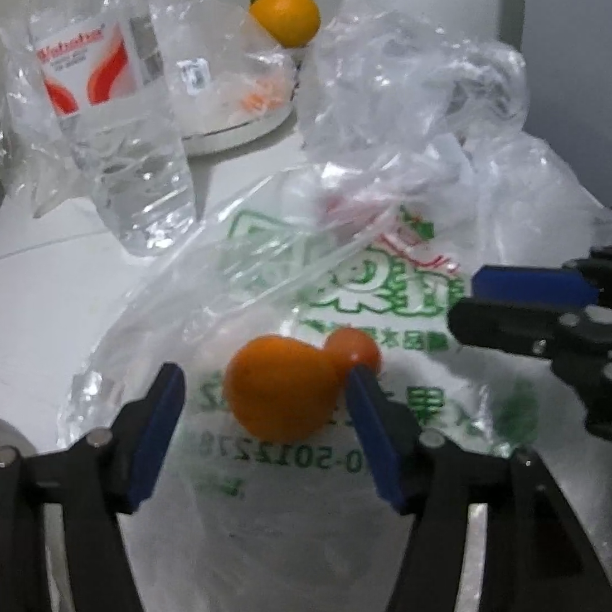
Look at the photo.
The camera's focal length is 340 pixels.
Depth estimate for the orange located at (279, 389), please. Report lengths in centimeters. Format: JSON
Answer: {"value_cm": 11.4}
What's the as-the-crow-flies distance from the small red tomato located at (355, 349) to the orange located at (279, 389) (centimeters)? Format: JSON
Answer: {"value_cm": 4.0}
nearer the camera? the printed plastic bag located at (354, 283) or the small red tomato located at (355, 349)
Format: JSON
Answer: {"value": "small red tomato"}
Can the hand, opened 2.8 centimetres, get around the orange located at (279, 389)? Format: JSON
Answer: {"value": false}
